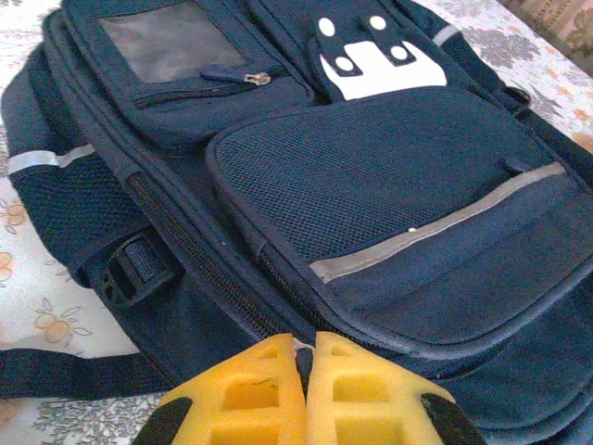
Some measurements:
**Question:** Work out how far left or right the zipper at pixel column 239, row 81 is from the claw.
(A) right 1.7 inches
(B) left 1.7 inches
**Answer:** B

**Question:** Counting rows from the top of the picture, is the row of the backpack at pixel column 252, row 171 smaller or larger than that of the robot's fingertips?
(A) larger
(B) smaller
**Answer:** B

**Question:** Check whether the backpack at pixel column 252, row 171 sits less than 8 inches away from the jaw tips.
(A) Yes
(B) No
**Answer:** A

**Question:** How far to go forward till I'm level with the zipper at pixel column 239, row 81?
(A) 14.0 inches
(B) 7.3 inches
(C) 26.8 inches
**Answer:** B

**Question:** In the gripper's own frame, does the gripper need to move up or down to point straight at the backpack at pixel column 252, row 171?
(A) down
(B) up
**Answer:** B

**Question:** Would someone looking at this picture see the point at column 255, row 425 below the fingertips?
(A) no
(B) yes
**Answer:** B

